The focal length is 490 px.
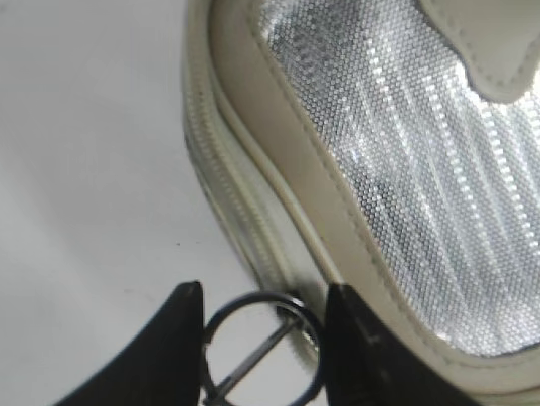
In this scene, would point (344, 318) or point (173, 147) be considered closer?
point (344, 318)

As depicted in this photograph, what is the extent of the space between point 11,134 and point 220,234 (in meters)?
0.131

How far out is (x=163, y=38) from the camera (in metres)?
0.266

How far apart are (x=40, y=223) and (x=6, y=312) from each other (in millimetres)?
56

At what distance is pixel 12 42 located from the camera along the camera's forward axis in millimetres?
271

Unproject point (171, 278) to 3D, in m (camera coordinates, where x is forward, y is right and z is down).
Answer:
(0.276, -0.055, 0.042)

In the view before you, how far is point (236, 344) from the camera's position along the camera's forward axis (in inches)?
10.80

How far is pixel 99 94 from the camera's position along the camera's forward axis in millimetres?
270

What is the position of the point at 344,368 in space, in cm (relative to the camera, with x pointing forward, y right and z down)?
(9.6, 1.4, 3.1)

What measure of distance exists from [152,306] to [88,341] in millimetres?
42

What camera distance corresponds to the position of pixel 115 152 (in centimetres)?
27.2

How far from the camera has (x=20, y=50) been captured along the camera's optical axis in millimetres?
271

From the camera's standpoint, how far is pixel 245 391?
279mm

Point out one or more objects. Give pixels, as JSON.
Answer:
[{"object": "zipper", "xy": [217, 178]}]

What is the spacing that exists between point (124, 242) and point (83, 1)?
13.4 cm

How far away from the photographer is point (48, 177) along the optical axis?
27.5cm

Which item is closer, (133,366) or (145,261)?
(133,366)
